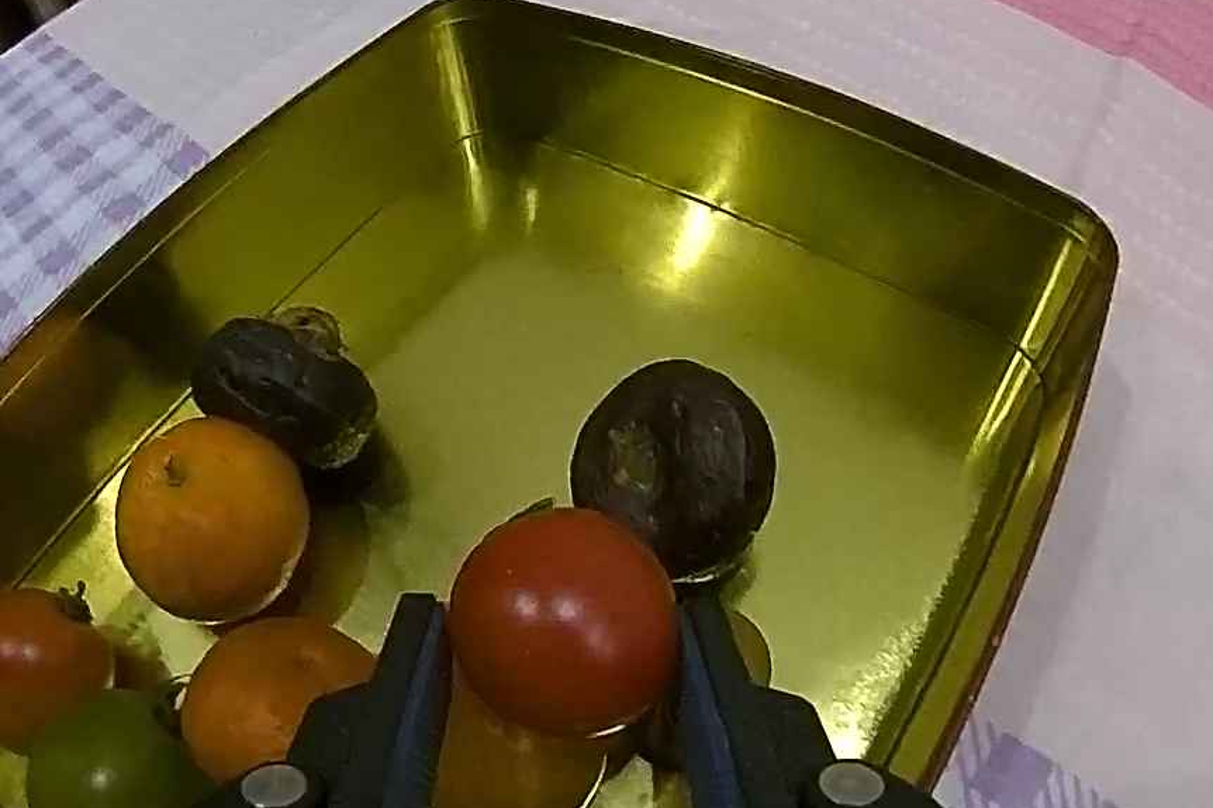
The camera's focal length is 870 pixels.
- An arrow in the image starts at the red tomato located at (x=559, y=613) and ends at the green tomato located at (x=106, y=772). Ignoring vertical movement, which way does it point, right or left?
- left
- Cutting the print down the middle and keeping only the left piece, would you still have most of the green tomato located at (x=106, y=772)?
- yes
